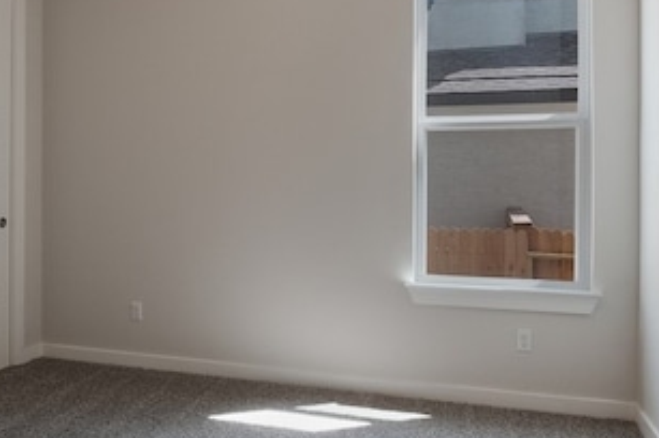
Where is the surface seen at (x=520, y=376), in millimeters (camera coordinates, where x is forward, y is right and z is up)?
(3235, 957, -795)

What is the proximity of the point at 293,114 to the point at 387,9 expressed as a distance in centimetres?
77

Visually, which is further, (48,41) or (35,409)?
(48,41)

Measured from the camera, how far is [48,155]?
382cm

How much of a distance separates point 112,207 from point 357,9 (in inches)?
75.4

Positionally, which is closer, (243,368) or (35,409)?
(35,409)

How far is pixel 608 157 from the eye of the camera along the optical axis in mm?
3064

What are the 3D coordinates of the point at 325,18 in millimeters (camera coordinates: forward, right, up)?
(3323, -35, 1125)

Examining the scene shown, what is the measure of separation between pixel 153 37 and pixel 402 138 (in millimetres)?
1647

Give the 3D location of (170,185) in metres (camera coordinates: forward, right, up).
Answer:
(3.62, -0.98, 0.21)

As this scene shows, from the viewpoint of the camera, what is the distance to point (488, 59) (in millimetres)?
3241

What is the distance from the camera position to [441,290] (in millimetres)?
3256

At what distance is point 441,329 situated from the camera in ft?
10.8

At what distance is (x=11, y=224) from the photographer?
3626 millimetres

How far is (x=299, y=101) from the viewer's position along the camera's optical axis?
3387 mm

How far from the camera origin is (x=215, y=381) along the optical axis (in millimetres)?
3532

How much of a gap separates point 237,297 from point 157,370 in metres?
0.70

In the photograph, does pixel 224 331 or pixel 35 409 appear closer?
pixel 35 409

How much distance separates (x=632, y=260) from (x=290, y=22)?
2148 millimetres

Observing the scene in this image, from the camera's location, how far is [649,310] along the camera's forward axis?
2901 mm

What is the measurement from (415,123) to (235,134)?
1034 mm
